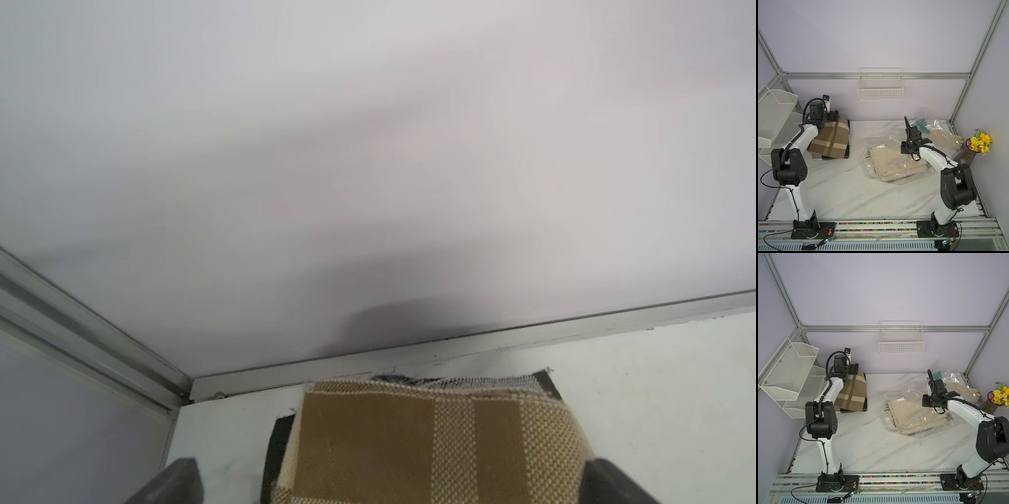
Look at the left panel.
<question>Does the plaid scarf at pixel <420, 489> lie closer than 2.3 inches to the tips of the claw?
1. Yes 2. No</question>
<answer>2</answer>
